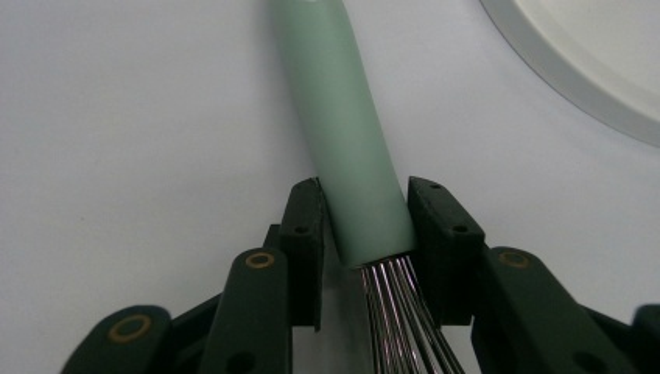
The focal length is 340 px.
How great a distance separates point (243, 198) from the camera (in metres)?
0.111

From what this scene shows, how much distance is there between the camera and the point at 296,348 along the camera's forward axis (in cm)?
10.3

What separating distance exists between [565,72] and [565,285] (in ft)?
0.257

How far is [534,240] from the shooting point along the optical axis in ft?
0.389

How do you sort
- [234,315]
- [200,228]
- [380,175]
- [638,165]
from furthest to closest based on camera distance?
[638,165] > [200,228] > [380,175] > [234,315]

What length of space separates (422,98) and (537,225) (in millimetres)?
61

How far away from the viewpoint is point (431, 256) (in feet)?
0.256

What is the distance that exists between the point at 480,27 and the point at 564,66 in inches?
1.36

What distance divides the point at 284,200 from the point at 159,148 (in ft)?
0.146

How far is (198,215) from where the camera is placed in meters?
0.108

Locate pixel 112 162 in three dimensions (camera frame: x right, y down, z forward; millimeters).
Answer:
(-71, -8, 109)

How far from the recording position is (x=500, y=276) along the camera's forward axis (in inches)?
2.49

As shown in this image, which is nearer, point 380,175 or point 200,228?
point 380,175

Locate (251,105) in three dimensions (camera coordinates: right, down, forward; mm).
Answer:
(-28, -29, 118)

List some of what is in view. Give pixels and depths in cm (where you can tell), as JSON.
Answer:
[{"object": "steel wires", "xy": [397, 304]}, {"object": "whisk", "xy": [343, 131], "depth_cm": 8.6}, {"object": "lavender table mat", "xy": [142, 102], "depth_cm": 11.4}]

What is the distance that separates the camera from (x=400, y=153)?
120 mm

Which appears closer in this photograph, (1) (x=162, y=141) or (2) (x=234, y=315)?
(2) (x=234, y=315)

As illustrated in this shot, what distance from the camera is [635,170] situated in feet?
0.422
